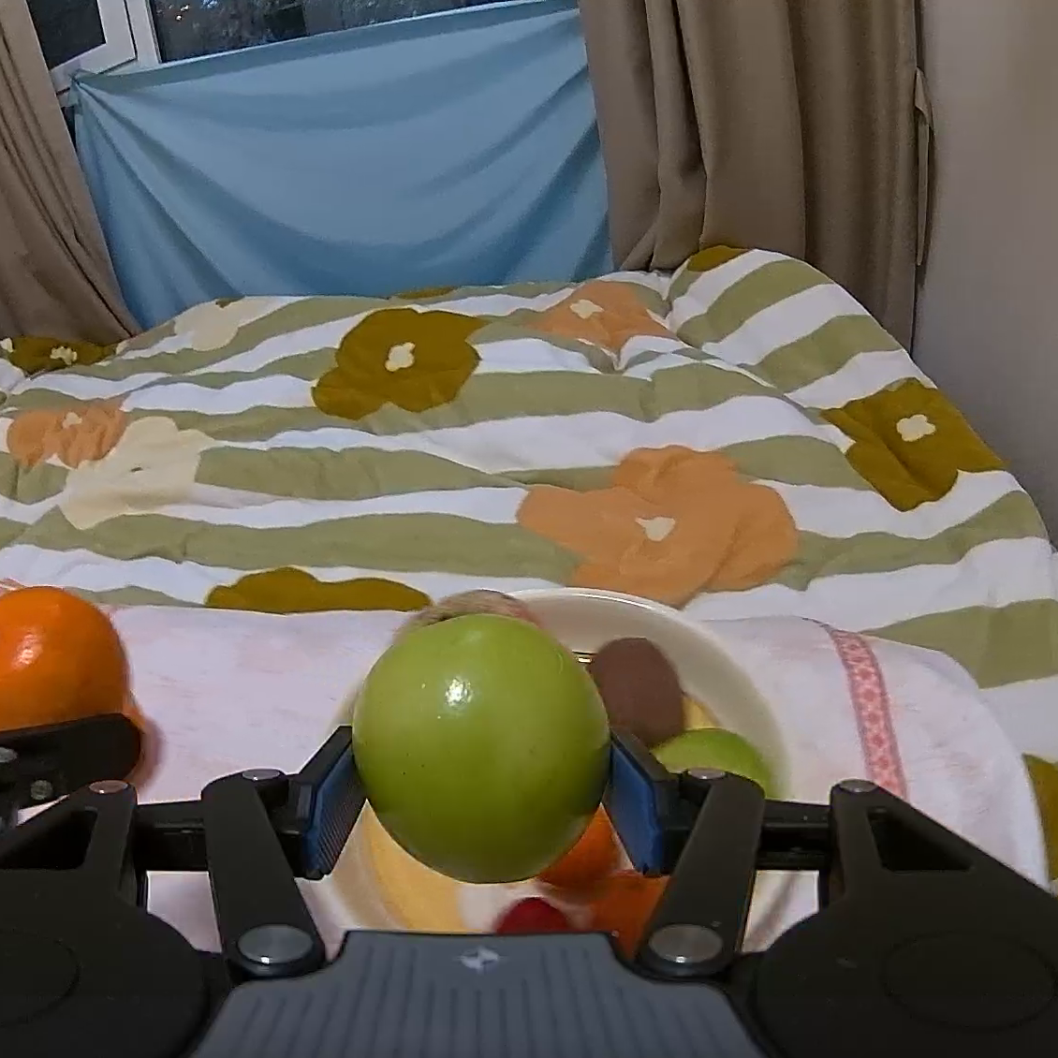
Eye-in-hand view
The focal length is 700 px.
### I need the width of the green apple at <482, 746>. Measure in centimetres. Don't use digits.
five centimetres

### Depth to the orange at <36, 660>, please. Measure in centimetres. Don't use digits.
fifteen centimetres

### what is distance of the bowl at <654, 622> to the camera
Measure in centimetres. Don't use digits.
thirty-one centimetres

